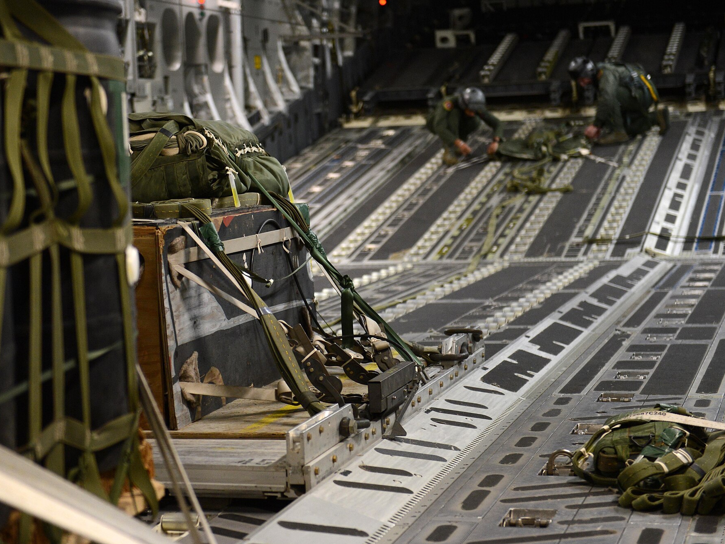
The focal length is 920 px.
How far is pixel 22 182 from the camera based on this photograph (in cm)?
152

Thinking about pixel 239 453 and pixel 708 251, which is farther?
pixel 708 251

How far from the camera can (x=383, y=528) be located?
2659 mm

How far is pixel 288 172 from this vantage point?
11518mm

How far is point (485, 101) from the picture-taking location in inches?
511

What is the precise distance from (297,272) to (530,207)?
5944 mm

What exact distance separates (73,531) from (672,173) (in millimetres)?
9689

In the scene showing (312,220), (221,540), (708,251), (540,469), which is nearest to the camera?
(221,540)

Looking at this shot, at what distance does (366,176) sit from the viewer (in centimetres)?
1117

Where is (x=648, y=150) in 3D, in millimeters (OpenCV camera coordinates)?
(3375, -1430, 10951)

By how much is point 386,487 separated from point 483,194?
7.47 meters

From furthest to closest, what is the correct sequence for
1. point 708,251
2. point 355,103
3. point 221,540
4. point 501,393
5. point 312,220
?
point 355,103 → point 312,220 → point 708,251 → point 501,393 → point 221,540

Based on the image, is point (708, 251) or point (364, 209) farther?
point (364, 209)

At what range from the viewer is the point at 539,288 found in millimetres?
7037

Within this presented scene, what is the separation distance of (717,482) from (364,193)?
8.15 m

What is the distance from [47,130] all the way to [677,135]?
10.8m

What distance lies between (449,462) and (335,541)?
32.3 inches

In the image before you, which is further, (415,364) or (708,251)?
(708,251)

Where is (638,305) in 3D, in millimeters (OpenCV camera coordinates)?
(1904, 228, 6405)

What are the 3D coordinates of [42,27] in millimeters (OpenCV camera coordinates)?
(-550, -419, 1579)

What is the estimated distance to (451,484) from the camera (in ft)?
10.1

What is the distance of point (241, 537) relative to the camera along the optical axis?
8.92 ft

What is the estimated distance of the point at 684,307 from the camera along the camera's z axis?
20.2 ft
